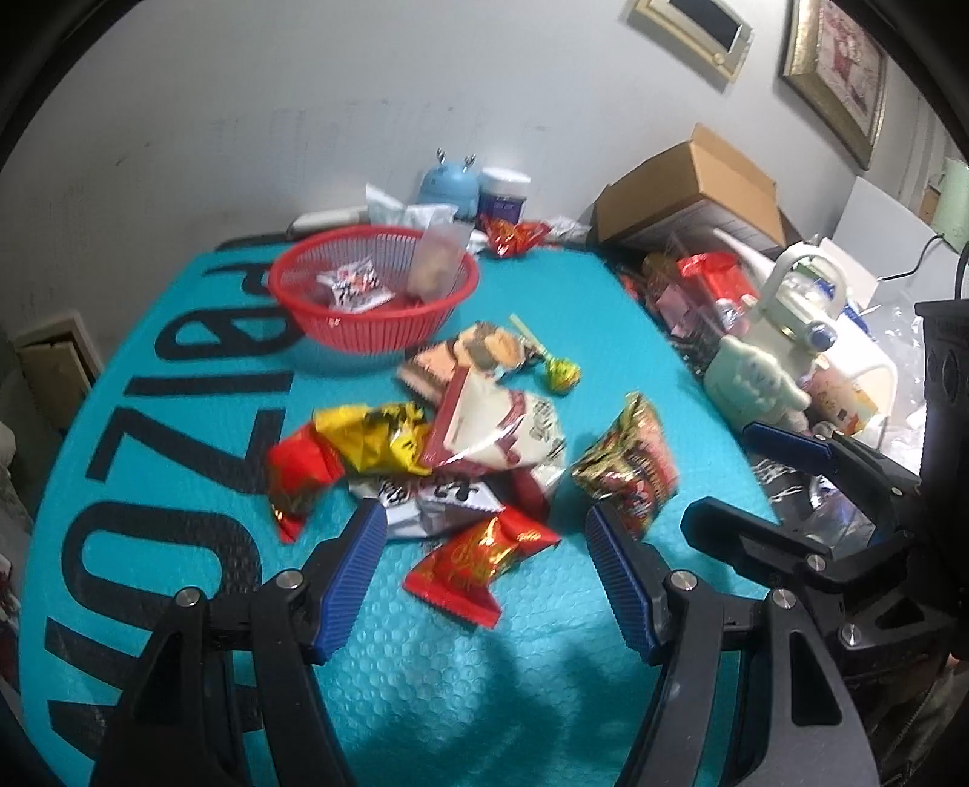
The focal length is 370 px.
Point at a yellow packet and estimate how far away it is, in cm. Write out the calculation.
Pixel: (381, 441)
Opposite edges: (371, 408), (372, 473)
Size in the image = √((372 - 371)² + (473 - 408)²) = 65 px
Actual size ≈ 3.3 cm
Depth = focal length × actual size / size in the image = 370 × 3.3 / 65 = 18.8 cm
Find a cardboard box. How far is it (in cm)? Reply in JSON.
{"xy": [701, 181], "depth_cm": 33.4}
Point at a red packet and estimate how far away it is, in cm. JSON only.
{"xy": [455, 575], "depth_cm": 16.7}
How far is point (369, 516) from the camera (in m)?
0.103
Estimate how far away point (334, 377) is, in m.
0.268
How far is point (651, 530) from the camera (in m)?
0.218
